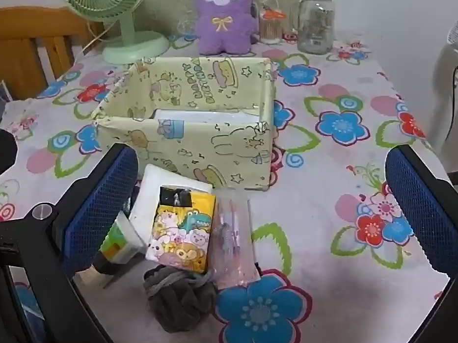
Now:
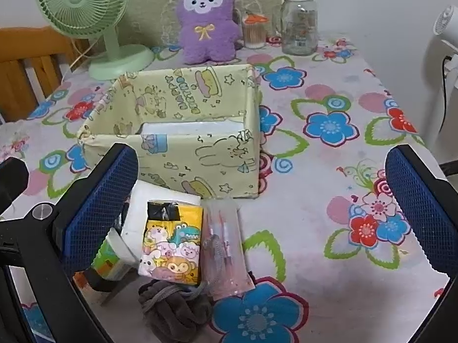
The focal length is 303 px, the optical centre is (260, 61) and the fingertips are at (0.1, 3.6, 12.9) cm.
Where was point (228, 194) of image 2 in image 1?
[239, 184]
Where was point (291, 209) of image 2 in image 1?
[300, 204]
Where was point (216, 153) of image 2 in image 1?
[231, 143]
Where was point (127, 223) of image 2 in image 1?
[137, 207]
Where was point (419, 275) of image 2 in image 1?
[420, 277]
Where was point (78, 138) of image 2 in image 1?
[92, 118]
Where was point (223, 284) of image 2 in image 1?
[229, 273]
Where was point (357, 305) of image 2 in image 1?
[359, 303]
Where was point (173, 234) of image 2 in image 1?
[184, 221]
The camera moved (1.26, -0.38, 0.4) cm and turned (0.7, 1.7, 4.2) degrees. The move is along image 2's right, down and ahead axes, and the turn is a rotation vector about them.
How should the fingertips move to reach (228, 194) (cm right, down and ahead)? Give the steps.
Same point in image 1: (239, 184)
Lens distortion: too large to triangulate
Depth by eye ≈ 31.1 cm
Right of the camera ≈ -3.6 cm
Down from the camera ≈ 14.8 cm
Offset = (right, down, depth) - fingertips = (-3.6, 14.8, 31.1) - (0.1, 3.6, 12.9) = (-3.7, 11.2, 18.2) cm
Is that point where the fingertips would close? no
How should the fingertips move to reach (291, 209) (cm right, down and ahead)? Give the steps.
Same point in image 1: (300, 204)
Lens distortion: too large to triangulate
Depth by eye ≈ 30.0 cm
Right of the camera ≈ 3.4 cm
Down from the camera ≈ 16.1 cm
Offset = (right, down, depth) - fingertips = (3.4, 16.1, 30.0) - (0.1, 3.6, 12.9) = (3.3, 12.5, 17.1) cm
Is that point where the fingertips would close? no
